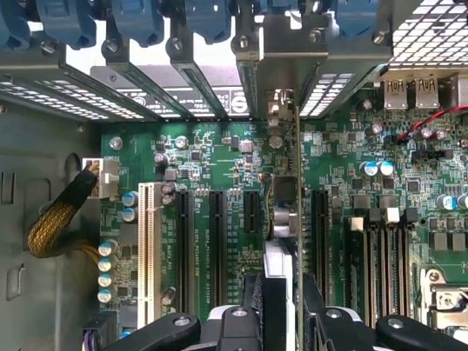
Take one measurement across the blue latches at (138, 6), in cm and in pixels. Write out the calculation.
Physical span ≈ 1.2 cm
Edge pixels: (113, 12), (157, 3)
Span in the image = √((157 − 113)² + (12 − 3)²) = 45 px
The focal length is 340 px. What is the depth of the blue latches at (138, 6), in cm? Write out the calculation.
Depth = focal length × physical span / span in the image = 340 × 1.2 / 45 = 9.1 cm
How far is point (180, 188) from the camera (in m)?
0.212
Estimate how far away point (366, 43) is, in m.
0.103
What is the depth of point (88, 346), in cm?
18.0
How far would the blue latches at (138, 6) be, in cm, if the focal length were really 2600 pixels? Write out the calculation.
Depth = focal length × physical span / span in the image = 2600 × 1.2 / 45 = 69.3 cm
